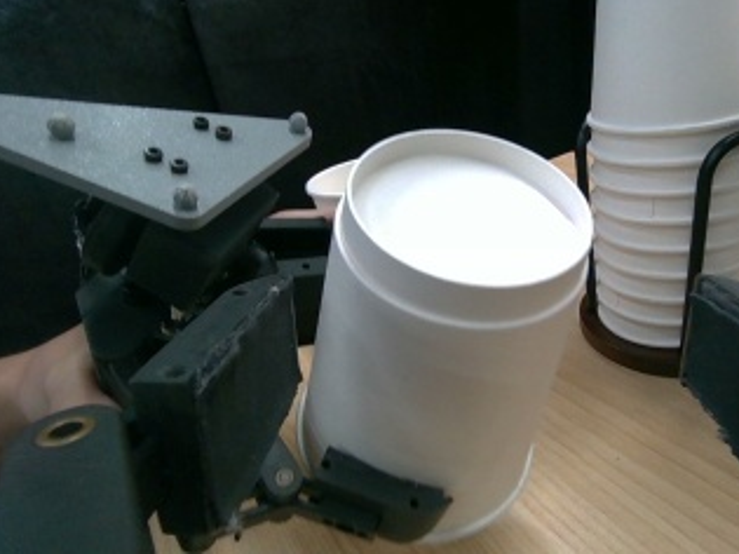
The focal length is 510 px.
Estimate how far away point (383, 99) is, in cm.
129.0
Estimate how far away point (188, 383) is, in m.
0.061
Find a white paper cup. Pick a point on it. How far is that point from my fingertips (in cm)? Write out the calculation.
Where the fingertips would meet: at (484, 301), depth ≈ 11.2 cm
White paper cup: at (460, 240), depth ≈ 11.9 cm
Ahead = object depth - fingertip depth = 11.9 - 11.2 = 0.7 cm
Right of the fingertips ≈ -0.5 cm
Down from the fingertips ≈ -1.4 cm
Distance = √(ahead² + right² + down²) = √(0.7² + (-0.5)² + (-1.4)²) = 1.6 cm
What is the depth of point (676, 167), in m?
0.233
